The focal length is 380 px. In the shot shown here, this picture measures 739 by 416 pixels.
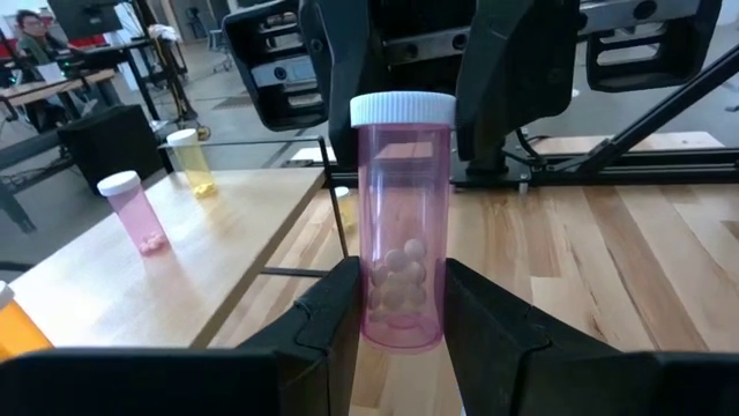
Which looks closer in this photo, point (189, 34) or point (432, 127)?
point (432, 127)

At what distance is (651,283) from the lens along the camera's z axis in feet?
1.239

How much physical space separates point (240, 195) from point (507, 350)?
32.9 centimetres

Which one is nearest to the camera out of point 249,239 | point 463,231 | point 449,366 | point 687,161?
point 249,239

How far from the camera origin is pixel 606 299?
37.0 centimetres

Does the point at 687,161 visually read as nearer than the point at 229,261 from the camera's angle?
No

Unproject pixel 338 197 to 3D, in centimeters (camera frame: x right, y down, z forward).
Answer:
(-5.6, -2.4, 63.1)

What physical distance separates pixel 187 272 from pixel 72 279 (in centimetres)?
9.5

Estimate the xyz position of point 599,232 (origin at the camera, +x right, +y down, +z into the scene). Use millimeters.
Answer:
(280, 27, 456)

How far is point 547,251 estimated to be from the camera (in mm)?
442

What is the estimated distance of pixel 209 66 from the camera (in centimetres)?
526.1

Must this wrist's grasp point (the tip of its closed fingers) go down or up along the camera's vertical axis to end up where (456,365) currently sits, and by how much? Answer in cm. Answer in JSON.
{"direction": "down", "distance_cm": 1.8}

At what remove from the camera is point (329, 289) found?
0.081m

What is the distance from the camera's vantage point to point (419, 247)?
3.56 inches

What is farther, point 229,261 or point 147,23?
point 147,23

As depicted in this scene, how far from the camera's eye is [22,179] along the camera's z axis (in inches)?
108.16

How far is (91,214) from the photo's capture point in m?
2.633

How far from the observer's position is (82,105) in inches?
130.51

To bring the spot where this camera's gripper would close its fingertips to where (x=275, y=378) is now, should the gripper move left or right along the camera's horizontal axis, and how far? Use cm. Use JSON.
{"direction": "left", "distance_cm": 1.9}

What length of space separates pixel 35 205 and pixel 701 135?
3.970m

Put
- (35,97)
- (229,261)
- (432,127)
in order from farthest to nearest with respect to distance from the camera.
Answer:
1. (35,97)
2. (229,261)
3. (432,127)

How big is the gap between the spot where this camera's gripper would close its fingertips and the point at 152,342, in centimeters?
17.8

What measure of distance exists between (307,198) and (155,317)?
0.159m

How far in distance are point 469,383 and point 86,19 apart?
430.2 cm

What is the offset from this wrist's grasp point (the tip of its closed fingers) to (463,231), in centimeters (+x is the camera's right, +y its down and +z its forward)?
(11.2, 0.9, 39.1)

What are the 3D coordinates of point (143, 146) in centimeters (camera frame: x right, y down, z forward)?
(-180.5, -51.2, 293.5)

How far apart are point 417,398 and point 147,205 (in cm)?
26.8
